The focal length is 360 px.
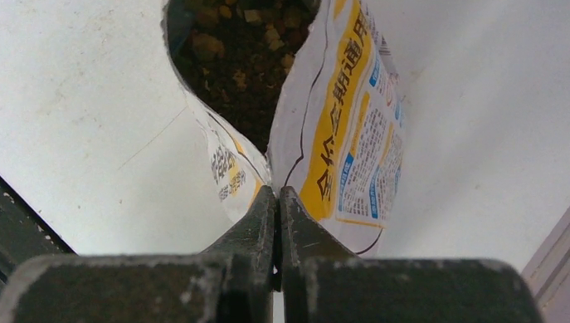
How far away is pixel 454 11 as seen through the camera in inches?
18.59

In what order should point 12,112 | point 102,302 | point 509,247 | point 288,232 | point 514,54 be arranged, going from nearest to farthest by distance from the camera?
point 102,302 → point 288,232 → point 12,112 → point 509,247 → point 514,54

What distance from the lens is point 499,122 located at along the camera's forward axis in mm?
457

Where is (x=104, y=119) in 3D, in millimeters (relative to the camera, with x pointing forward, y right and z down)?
(407, -210, -49)

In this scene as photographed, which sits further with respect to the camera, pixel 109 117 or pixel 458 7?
pixel 458 7

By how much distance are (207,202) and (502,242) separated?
1.173 feet

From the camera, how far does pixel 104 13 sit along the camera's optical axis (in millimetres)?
424

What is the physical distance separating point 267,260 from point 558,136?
0.528 metres

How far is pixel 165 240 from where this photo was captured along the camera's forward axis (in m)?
0.396

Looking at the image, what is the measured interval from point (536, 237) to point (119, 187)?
503mm

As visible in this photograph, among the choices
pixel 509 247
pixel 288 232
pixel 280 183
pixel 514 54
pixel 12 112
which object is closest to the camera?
pixel 288 232

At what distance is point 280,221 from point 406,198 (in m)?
0.358

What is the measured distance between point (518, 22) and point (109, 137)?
1.805 feet

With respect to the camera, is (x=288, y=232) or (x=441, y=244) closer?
(x=288, y=232)

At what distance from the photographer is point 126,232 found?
0.393 meters

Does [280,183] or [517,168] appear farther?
[517,168]

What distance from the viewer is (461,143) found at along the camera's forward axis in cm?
44.8

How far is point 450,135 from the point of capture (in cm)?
44.7

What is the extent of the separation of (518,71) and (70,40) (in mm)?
569

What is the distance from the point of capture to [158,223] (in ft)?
1.306

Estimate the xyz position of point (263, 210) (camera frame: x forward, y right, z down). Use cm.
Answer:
(11.3, -0.7, 1.5)

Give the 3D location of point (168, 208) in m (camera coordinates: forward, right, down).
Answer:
(0.401, -0.131, 0.053)

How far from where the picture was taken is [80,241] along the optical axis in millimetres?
387
